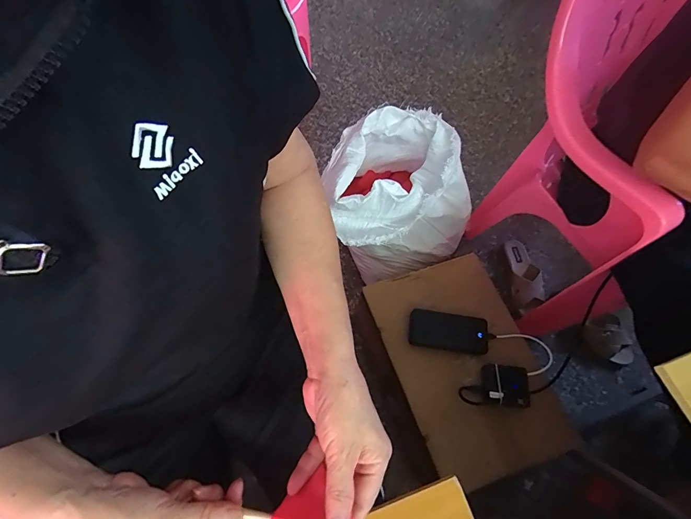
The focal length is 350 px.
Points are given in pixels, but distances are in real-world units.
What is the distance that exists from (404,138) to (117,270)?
69.6 centimetres

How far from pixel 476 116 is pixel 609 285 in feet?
2.774

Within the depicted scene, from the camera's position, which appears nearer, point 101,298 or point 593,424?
point 101,298

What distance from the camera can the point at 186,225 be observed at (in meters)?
0.212

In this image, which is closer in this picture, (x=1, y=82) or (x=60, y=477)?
(x=1, y=82)

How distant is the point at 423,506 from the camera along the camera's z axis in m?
0.335

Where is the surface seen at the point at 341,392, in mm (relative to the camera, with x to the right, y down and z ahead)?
(-4, 108, 287)

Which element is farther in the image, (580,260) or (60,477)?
(580,260)

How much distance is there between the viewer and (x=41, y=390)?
0.660 feet

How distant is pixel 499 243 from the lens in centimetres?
102.2

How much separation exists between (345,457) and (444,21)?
1.715 metres

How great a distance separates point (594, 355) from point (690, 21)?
72.8 cm

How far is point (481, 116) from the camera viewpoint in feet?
4.306

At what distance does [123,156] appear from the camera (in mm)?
174

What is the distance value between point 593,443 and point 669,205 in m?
0.598

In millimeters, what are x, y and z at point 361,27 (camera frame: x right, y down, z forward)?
(66, -932, 1418)

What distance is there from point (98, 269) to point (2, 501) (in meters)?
0.220

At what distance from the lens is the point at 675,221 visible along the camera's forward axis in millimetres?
509

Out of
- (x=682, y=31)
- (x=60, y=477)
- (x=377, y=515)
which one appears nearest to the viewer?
(x=60, y=477)

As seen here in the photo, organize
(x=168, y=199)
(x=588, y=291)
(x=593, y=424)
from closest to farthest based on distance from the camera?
(x=168, y=199), (x=588, y=291), (x=593, y=424)

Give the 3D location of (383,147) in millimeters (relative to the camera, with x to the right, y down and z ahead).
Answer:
(92, -267, 839)

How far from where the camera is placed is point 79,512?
0.846 feet

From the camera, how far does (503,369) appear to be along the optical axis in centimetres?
68.6
